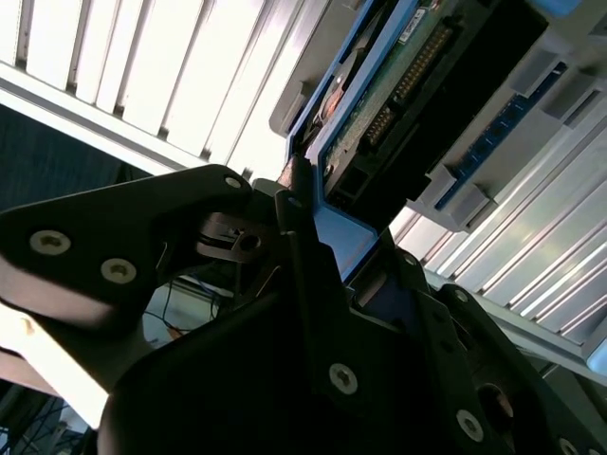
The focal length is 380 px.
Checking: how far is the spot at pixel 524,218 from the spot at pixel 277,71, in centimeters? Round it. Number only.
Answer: 26
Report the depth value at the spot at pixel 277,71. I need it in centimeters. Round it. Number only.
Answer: 29
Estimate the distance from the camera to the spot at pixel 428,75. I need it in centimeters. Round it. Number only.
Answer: 11
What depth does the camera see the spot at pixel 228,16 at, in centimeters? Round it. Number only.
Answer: 28
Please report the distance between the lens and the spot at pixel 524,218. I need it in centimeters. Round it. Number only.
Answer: 35
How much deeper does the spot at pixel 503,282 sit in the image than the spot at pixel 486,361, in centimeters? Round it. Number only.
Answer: 29
